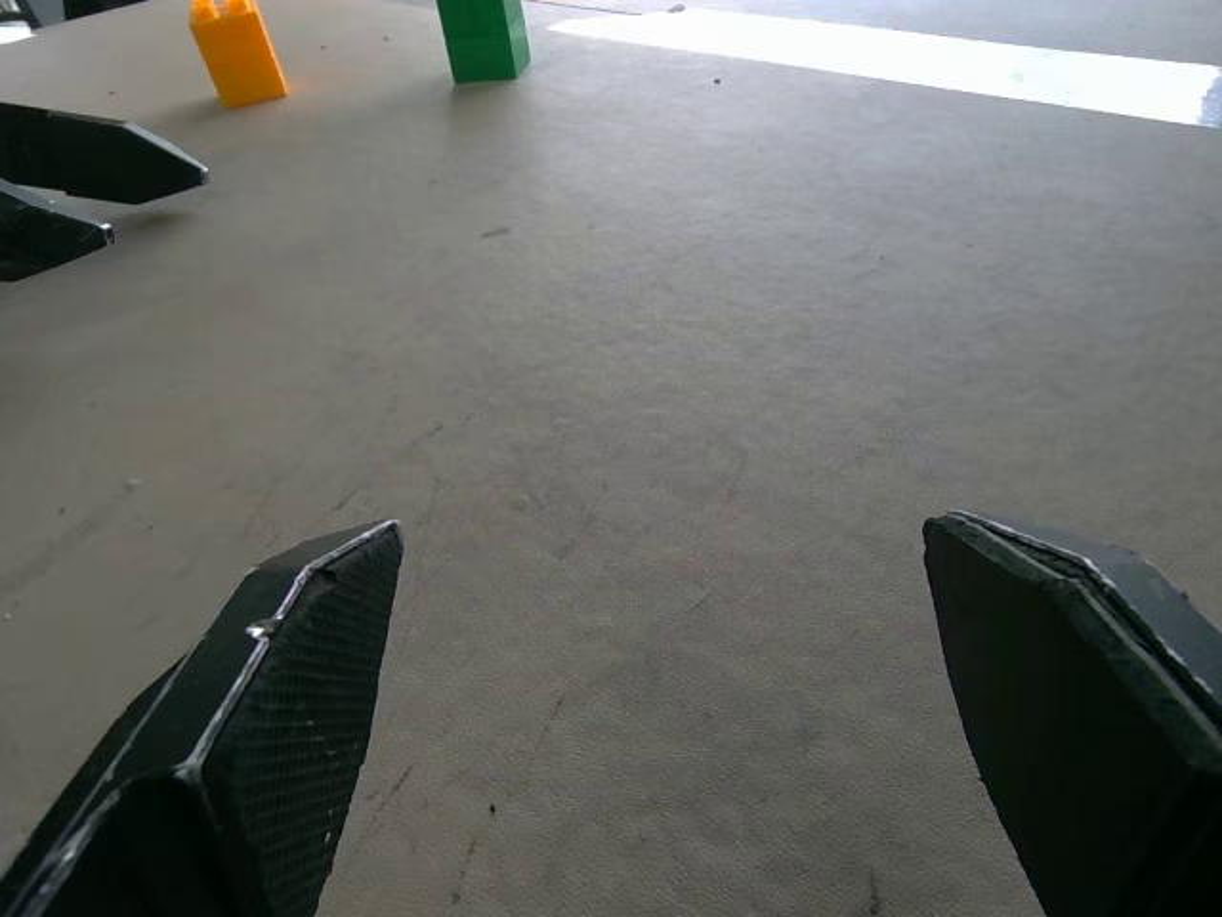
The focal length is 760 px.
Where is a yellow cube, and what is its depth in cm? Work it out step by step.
Pixel: (237, 48)
Opposite edges: (203, 61), (269, 37)
Span in the image = √((269 - 203)² + (61 - 37)²) = 70 px
Physical span ≈ 3.4 cm
Depth = focal length × physical span / span in the image = 760 × 3.4 / 70 = 36.9 cm
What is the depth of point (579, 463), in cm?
16.5
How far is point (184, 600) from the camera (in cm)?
15.1
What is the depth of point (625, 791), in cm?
11.3
